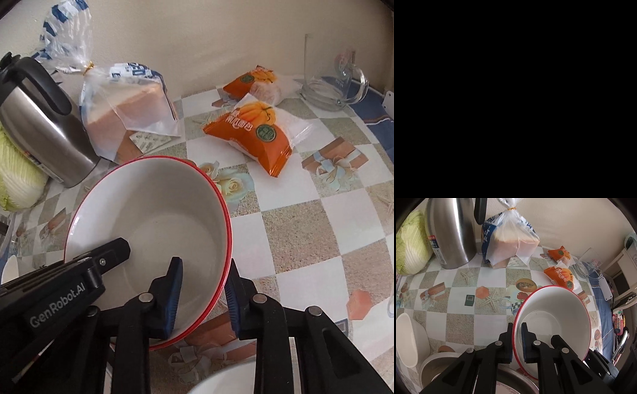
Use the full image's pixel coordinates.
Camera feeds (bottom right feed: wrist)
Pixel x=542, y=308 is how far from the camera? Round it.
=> 14cm or so.
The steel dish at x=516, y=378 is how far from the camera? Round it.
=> 10cm or so.
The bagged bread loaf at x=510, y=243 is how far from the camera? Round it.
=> 14cm or so.
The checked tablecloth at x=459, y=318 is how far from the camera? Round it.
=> 16cm or so.
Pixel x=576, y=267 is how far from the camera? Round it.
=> 29cm or so.
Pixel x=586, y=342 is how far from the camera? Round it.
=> 9cm or so.
